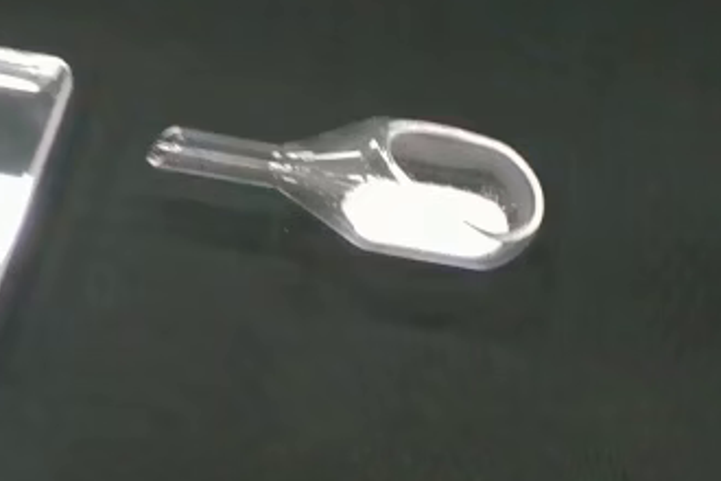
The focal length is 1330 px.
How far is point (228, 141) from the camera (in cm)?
37.7
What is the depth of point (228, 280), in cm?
35.7
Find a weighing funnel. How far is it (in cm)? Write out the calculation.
Position in the image: (407, 195)
Opposite edges: (159, 138), (542, 215)
Apparent size = sqrt((542 - 159)^2 + (215 - 138)^2) = 391 px
Real size ≈ 11.0 cm
Distance = focal length * real size / apparent size = 1330 * 11.0 / 391 = 37.4 cm
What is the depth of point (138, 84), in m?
0.390
